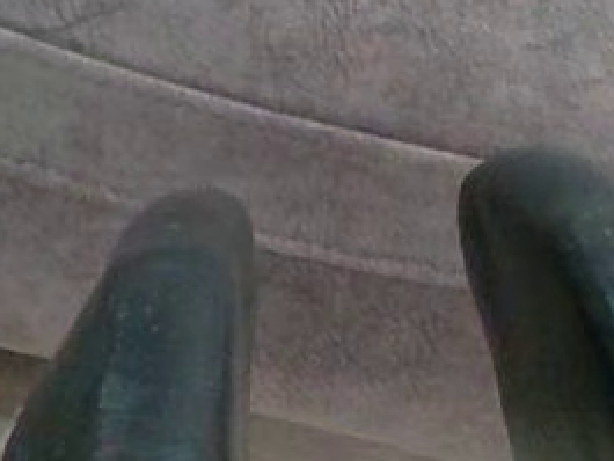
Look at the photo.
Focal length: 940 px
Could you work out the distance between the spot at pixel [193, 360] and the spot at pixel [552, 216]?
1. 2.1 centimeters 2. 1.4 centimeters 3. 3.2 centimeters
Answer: 3.
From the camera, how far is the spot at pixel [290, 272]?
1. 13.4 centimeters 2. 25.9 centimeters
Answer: 2.
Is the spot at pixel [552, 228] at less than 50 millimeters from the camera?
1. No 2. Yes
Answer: 1.
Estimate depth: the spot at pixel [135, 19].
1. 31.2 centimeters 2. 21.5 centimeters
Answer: 2.
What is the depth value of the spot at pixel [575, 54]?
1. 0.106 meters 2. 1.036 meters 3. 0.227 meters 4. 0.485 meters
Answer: 3.
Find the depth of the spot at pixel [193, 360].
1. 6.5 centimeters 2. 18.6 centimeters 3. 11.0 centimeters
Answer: 1.
